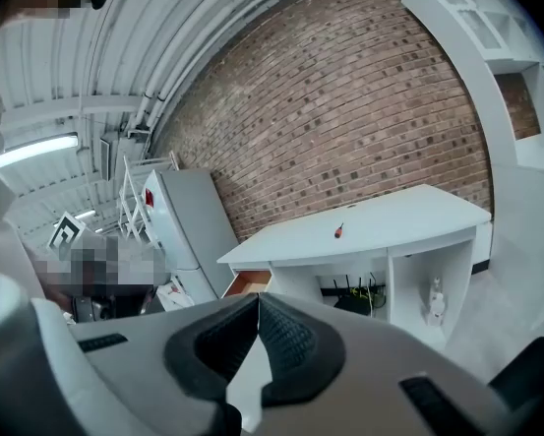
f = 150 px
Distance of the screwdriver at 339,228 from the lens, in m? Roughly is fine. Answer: The screwdriver at 339,228 sits about 0.60 metres away.
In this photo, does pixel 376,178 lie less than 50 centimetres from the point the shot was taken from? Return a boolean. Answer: False
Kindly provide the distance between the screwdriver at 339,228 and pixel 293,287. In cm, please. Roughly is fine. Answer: My estimate is 47 centimetres.
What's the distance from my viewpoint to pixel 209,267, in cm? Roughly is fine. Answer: Roughly 114 centimetres from the viewpoint.
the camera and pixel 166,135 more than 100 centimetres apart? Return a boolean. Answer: True
